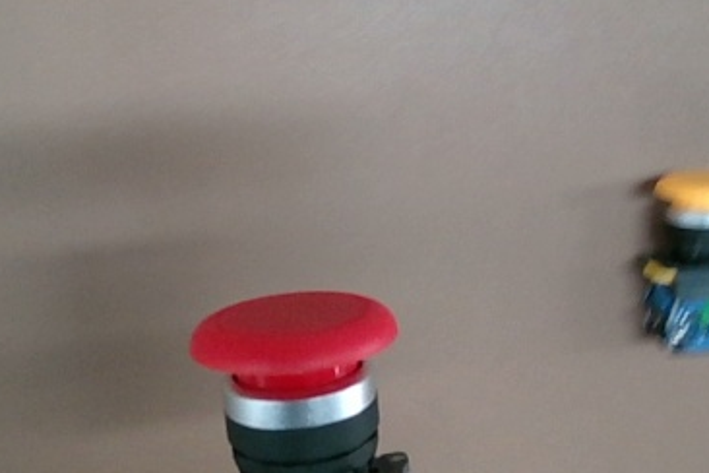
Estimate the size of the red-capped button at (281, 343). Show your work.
Real size ~ 3.7 cm
Endpoints: (192, 343), (392, 343)
Size in pixels = 392 - 192 = 200 px
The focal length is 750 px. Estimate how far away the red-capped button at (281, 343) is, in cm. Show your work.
Distance = focal length * real size / size in pixels = 750 * 3.7 / 200 = 13.9 cm
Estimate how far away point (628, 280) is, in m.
0.351
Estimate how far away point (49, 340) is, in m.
0.330
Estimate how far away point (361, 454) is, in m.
0.142
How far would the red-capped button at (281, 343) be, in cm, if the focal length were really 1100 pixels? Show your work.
Distance = focal length * real size / size in pixels = 1100 * 3.7 / 200 = 20.4 cm
